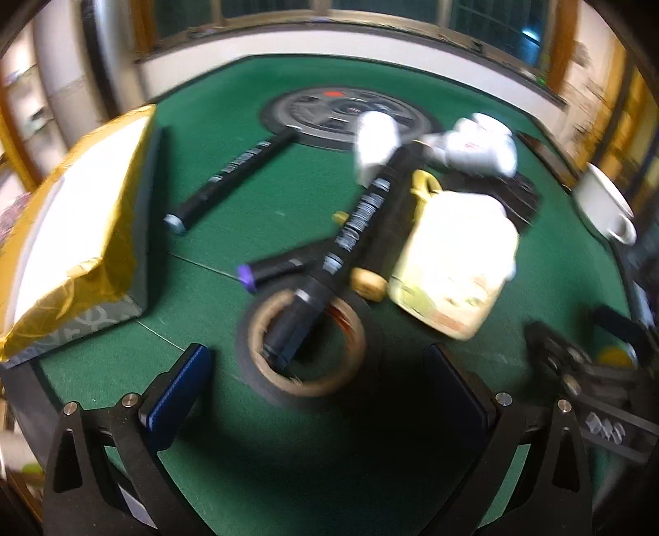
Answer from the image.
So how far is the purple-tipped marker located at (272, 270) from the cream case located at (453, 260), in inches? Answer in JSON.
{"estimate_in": 3.3}

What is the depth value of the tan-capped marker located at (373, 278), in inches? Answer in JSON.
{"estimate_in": 4.3}

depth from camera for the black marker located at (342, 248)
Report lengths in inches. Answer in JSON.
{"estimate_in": 4.1}

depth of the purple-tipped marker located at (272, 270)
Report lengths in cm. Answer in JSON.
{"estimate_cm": 12.1}

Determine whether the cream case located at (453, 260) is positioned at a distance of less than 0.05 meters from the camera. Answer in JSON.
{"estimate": false}

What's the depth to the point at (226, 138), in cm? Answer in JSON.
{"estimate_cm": 22.3}

